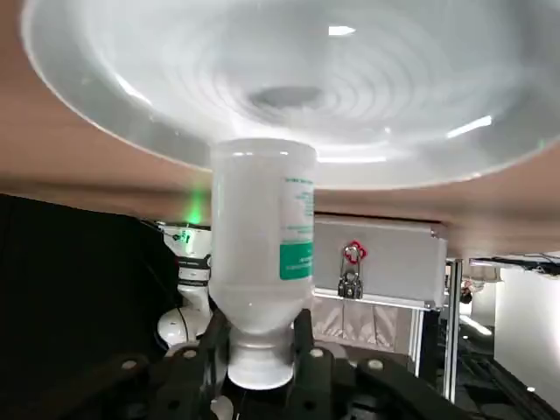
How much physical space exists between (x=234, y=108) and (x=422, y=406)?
138 mm

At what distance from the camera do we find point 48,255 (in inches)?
33.96

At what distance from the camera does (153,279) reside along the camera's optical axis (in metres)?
1.201

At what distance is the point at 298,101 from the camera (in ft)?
0.486

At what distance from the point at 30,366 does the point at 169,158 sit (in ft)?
3.020

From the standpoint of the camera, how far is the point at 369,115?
0.504 feet

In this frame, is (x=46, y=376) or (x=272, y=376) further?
(x=46, y=376)

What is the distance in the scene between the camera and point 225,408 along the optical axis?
3.806 ft

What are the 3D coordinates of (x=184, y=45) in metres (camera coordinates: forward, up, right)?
(0.115, 0.058, -0.033)

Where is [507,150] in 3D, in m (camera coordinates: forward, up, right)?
(0.139, 0.026, 0.094)

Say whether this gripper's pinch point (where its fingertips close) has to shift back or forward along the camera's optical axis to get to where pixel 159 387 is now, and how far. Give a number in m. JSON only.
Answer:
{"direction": "back", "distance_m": 0.063}

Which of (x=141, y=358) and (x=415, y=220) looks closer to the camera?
(x=141, y=358)

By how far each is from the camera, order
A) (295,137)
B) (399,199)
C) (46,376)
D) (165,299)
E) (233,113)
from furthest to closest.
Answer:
(165,299) > (46,376) > (399,199) > (295,137) > (233,113)

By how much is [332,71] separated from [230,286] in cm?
9.0

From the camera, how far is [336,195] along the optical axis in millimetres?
370

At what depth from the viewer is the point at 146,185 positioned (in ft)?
1.457

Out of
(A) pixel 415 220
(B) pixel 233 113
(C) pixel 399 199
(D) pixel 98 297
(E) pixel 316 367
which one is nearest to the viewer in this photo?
(E) pixel 316 367

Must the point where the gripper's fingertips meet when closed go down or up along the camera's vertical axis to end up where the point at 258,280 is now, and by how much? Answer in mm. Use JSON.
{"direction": "up", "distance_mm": 25}

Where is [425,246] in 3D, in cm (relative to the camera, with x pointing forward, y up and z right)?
(46.4, -4.3, 19.8)

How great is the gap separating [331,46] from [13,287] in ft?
3.144

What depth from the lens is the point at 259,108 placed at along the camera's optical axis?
0.520 ft

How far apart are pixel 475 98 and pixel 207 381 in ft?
0.448

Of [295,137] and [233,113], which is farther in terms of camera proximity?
[295,137]

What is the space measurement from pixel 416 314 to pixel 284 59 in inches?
24.47

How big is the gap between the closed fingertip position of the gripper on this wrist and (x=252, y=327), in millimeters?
20

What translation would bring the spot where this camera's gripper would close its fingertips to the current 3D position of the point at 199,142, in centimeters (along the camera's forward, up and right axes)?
(4.3, 9.3, -4.0)

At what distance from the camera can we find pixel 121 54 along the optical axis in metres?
0.121
